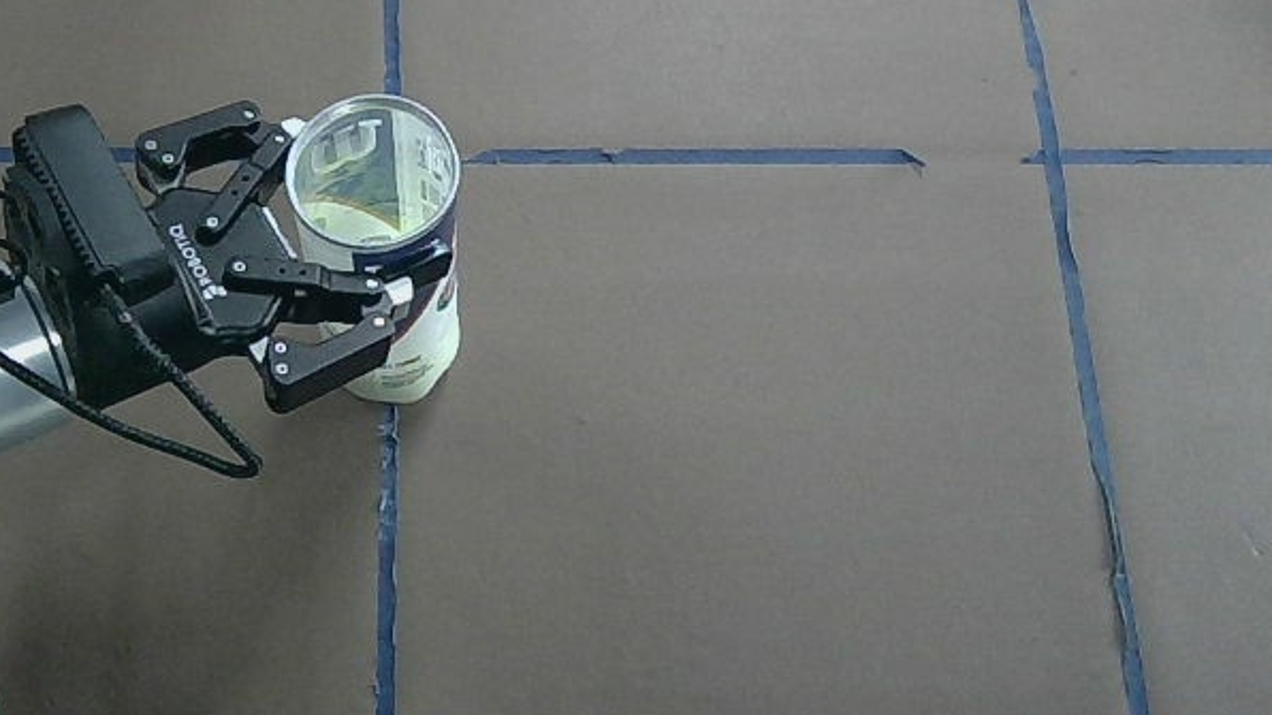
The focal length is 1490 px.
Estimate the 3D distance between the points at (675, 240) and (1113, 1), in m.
0.33
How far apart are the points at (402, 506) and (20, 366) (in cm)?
29.0
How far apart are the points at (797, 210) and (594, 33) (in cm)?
16.8
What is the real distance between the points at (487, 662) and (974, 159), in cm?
42.2
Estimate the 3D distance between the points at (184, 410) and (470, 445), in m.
0.16
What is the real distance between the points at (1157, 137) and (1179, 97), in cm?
3.4
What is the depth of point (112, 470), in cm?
82.5
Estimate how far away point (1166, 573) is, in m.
0.81
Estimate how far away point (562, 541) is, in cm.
81.7
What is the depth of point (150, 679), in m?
0.79
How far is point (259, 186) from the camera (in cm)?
66.8
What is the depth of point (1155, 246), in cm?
88.1
